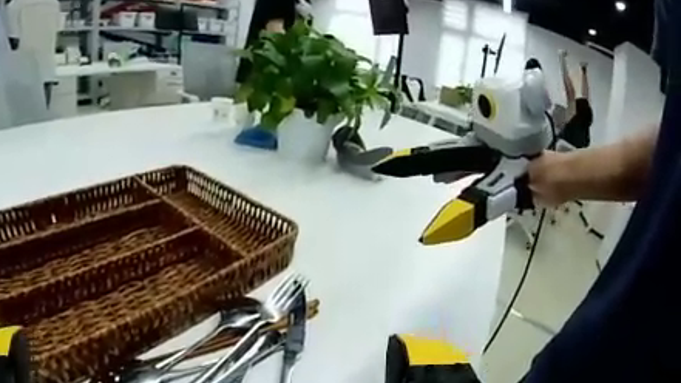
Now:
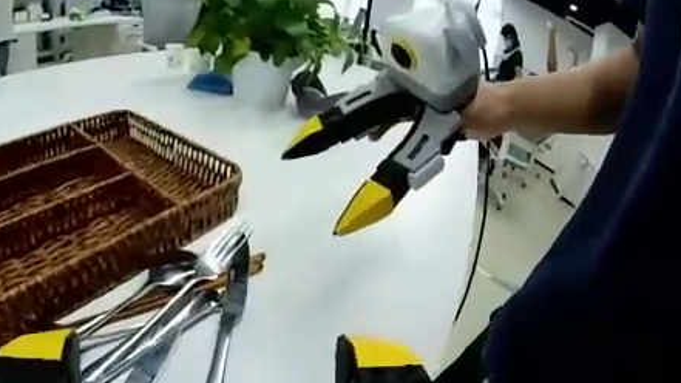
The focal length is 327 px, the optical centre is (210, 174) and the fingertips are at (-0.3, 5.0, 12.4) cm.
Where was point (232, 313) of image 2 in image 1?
[293, 350]
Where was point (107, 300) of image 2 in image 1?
[183, 339]
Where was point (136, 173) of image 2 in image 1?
[204, 227]
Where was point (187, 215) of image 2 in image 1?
[252, 266]
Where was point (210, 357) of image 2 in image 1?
out of view
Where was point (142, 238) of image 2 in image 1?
[216, 286]
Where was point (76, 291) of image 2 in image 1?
[156, 331]
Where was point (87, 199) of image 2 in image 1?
[160, 249]
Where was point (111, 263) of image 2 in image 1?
[188, 307]
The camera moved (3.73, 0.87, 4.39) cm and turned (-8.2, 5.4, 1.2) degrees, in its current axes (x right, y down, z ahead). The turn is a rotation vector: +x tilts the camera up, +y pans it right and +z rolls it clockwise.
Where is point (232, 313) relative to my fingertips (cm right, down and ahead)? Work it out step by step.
In image 1: (293, 350)
Lens distortion: too large to triangulate
Estimated depth ≈ 25.9 cm
Right of the camera ≈ 1.9 cm
Down from the camera ≈ 11.8 cm
From the fingertips = (right, down, depth) − fingertips = (1.9, 11.8, 25.9) − (-0.3, 5.0, 12.4) = (2.2, 6.8, 13.5) cm
Would closing now pinch that exact spot? no
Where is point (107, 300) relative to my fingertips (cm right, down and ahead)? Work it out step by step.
In image 1: (183, 339)
Lens distortion: too large to triangulate
Estimated depth ≈ 25.9 cm
Right of the camera ≈ -8.9 cm
Down from the camera ≈ 10.9 cm
From the fingertips = (right, down, depth) − fingertips = (-8.9, 10.9, 25.9) − (-0.3, 5.0, 12.4) = (-8.6, 5.9, 13.5) cm
Would closing now pinch that exact spot? no
